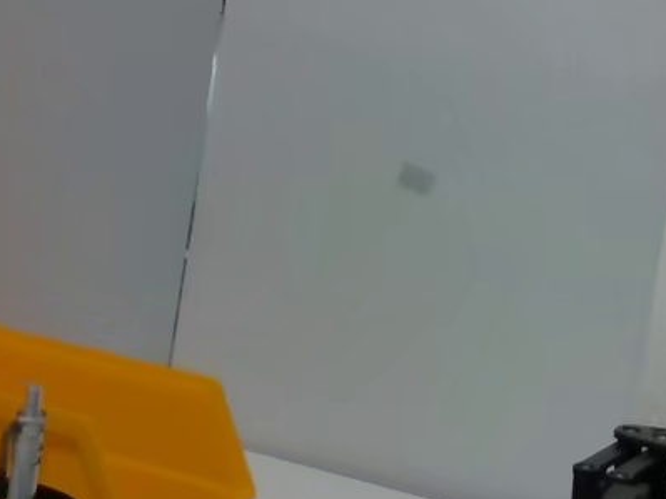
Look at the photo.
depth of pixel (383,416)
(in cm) Pixel (383,416) lies at roughly 86.7 centimetres from the camera.
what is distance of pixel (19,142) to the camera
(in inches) Seen from the camera, pixel (19,142) lies at a depth of 26.4 inches.
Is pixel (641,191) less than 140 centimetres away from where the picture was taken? yes
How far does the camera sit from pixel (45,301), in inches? Pixel (45,301) lies at roughly 28.8 inches from the camera.
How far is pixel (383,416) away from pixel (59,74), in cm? A string stretched from pixel (383,416) to pixel (59,74) would measure 38.8 centimetres.
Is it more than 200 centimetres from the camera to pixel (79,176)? no
